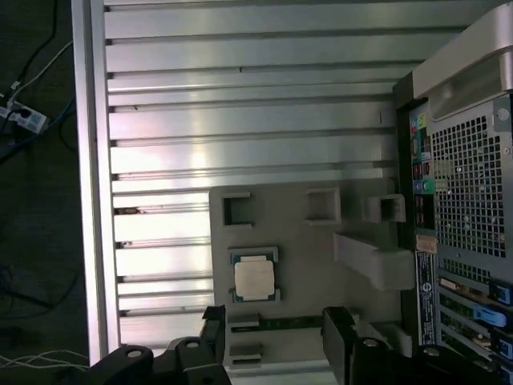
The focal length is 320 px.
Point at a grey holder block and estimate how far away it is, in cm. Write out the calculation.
Pixel: (385, 208)
Edge pixels: (361, 209), (404, 207)
Apparent size = √((404 - 361)² + (209 - 207)²) = 43 px
Real size ≈ 4.7 cm
Depth = focal length · real size / apparent size = 320 · 4.7 / 43 = 35.0 cm
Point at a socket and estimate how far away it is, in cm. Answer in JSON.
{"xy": [36, 123], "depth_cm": 111.4}
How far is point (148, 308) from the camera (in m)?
0.37
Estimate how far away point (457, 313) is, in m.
0.31
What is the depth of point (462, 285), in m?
0.28
